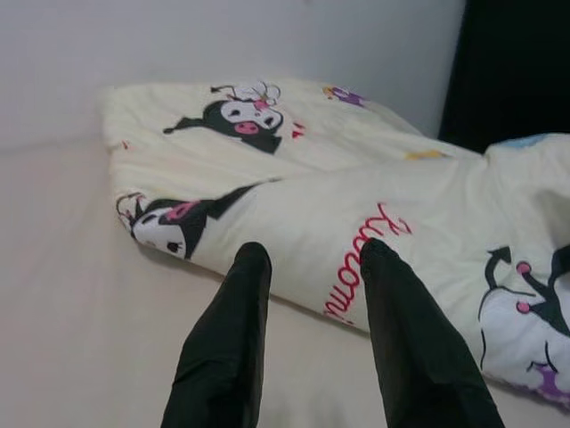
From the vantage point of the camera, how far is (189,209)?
1.201 ft

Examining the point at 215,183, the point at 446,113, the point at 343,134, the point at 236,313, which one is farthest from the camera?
the point at 446,113

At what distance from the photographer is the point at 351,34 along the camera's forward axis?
33.34 inches

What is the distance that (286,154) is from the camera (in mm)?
555

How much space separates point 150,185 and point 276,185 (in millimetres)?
184

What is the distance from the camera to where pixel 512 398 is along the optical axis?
29.5cm

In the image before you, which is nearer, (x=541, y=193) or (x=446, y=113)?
(x=541, y=193)

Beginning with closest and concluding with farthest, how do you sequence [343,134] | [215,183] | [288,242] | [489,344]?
[489,344] < [288,242] < [215,183] < [343,134]

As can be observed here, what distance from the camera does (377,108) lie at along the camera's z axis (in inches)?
29.34

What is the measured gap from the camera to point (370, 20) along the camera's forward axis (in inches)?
33.39

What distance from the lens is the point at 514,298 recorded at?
0.28 metres

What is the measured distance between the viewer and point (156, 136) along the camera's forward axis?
0.58 meters

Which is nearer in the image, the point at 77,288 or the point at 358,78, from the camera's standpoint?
the point at 77,288

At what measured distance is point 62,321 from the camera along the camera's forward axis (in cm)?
36.8

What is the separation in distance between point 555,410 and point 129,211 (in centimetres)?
44.5

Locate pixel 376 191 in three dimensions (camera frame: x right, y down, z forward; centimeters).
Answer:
(9.1, -2.3, 37.0)

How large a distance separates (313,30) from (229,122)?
13.69 inches

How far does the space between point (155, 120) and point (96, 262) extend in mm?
287

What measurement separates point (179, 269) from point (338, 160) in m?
0.27

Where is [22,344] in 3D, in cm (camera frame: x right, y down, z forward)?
(-25.1, 12.5, 34.7)

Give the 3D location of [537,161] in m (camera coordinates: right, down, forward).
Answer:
(0.284, -0.058, 0.409)

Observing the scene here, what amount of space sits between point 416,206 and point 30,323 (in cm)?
40.3
